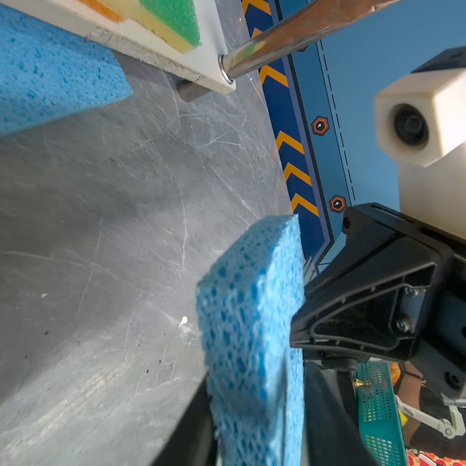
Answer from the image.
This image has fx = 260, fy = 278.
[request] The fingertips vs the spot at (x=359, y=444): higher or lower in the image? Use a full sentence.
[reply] In the image, the fingertips appear higher than the spot at (x=359, y=444).
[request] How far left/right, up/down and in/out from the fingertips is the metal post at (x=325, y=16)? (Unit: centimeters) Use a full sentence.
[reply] Your fingertips get to the metal post at (x=325, y=16) if you move the hand 6.4 cm to the right, 14.5 cm up and 24.7 cm forward.
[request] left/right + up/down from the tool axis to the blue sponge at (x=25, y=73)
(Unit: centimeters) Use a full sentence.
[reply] To face the blue sponge at (x=25, y=73) head-on, the hand should translate 14.7 cm to the left and 9.6 cm up.
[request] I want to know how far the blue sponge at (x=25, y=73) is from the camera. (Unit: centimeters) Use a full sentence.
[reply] The blue sponge at (x=25, y=73) appears at a camera distance of 16.4 cm.
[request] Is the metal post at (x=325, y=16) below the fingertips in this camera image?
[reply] No.
